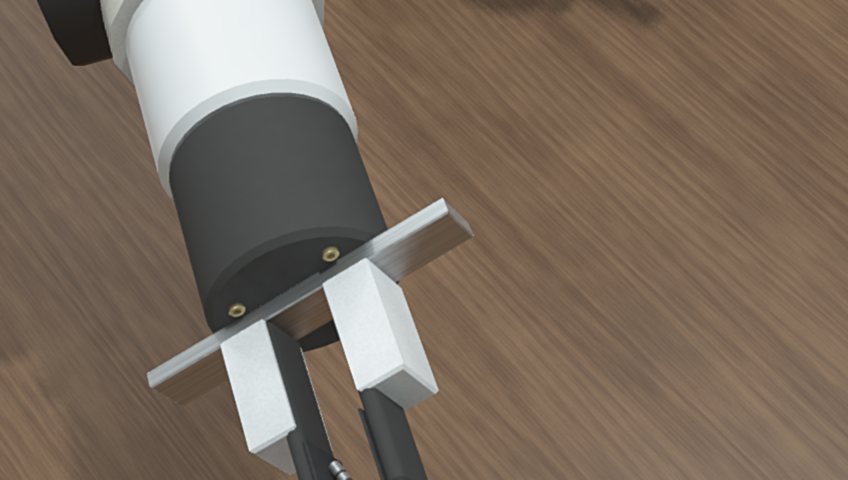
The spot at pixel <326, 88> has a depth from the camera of 51.0 centimetres.
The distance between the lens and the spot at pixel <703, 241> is 74.2 centimetres.
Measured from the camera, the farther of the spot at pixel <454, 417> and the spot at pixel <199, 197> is the spot at pixel <454, 417>.
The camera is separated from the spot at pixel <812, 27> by 79.5 centimetres.
